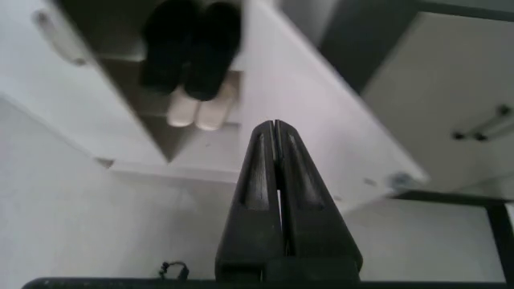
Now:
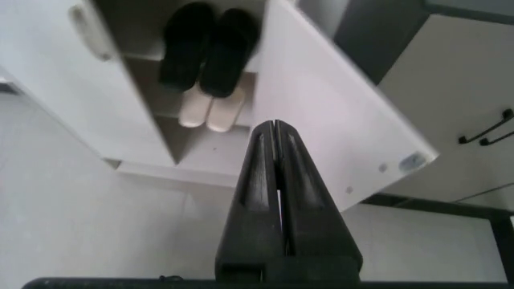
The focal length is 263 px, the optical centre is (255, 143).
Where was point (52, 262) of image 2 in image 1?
[49, 262]
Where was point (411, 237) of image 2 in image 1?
[407, 227]
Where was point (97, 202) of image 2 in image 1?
[91, 202]
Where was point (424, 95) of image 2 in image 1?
[418, 93]
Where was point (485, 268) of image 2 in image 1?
[480, 255]
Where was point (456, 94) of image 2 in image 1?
[451, 91]
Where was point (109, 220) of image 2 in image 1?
[104, 219]
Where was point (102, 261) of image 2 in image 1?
[99, 260]
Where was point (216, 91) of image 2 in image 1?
[202, 90]
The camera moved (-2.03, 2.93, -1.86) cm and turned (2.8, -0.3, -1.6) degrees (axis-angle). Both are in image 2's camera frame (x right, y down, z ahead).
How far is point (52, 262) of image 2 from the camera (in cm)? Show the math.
Same point in image 1: (49, 262)
Lens distortion: small
Corrected for the turn = (49, 262) rotated by (-2.8, 0.3, 1.6) degrees = (43, 271)
Shift in x = 43 - 52 = -9 px, too small to triangulate
Estimated depth ~ 96.7 cm
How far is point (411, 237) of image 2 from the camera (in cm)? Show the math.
Same point in image 1: (407, 227)
Lens distortion: small
Corrected for the turn = (407, 227) rotated by (-2.8, 0.3, 1.6) degrees = (409, 246)
Shift in y = 246 - 237 = 9 px, too small to triangulate
Estimated depth ~ 105.8 cm
